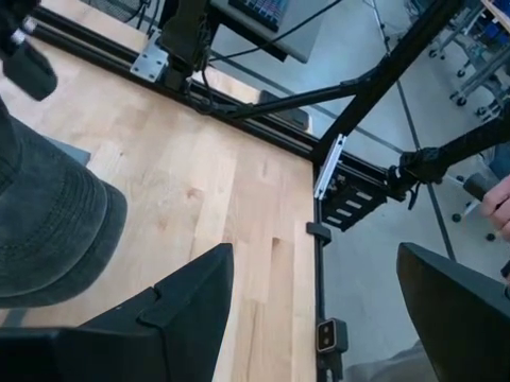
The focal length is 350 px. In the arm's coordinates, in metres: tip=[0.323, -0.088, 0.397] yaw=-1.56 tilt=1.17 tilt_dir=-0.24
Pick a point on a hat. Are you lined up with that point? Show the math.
Hat: pixel (32, 215)
Going straight down, the gripper lands: below the picture
Error right in the picture ~ -0.118 m
Error up in the picture ~ 0.100 m
Picture right, in the arm's axes = (cos(yaw), sin(yaw)) = (cos(-1.56), sin(-1.56)) = (0.011, -1.000)
Picture up, in the arm's axes = (-sin(yaw), cos(yaw)) = (1.000, 0.011)
Move = error right * picture right + error up * picture up = -0.118 * (0.011, -1.000) + 0.100 * (1.000, 0.011) = (0.099, 0.119) m
Goal = tip + move = (0.323, -0.088) + (0.099, 0.119) = (0.422, 0.031) m
Length of the move = sqrt(0.099**2 + 0.119**2) = 0.155 m
Lined up (within 0.02 m)? 0.155 >= 0.02, so no
